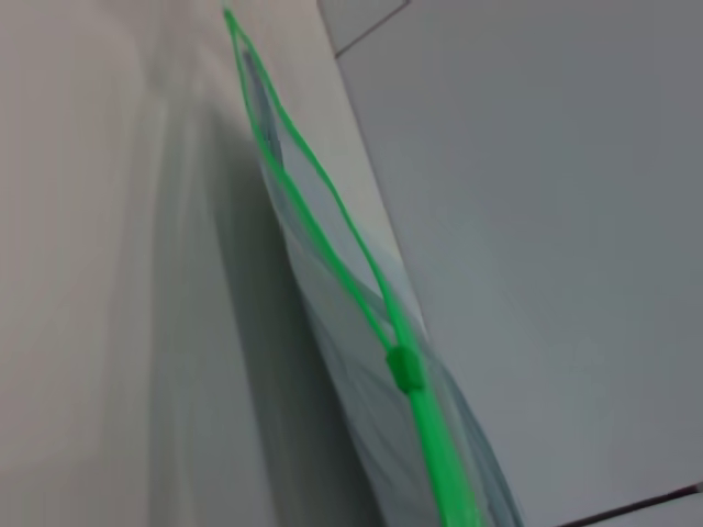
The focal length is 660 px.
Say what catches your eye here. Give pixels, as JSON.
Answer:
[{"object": "zipper", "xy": [439, 462]}, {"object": "slider", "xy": [405, 370]}, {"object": "bag", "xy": [352, 417]}]

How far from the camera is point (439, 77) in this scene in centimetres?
49.7

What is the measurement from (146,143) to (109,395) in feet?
0.36

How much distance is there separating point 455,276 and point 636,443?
0.506 ft

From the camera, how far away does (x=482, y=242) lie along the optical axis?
461 mm

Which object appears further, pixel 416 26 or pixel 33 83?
pixel 416 26

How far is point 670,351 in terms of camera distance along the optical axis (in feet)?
1.28

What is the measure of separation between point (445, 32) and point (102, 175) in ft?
1.10

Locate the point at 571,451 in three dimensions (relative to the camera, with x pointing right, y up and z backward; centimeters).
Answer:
(13.1, -11.5, -41.3)

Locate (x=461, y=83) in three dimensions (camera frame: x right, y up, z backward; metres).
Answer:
(0.075, 0.132, -0.487)

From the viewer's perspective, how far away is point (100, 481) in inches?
7.59

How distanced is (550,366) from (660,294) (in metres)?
0.08

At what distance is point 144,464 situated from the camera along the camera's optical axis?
0.21 meters

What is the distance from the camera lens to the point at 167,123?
0.29m

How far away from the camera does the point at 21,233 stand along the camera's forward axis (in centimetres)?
20.4

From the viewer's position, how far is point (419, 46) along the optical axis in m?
0.51

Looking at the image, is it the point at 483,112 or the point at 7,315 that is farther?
the point at 483,112
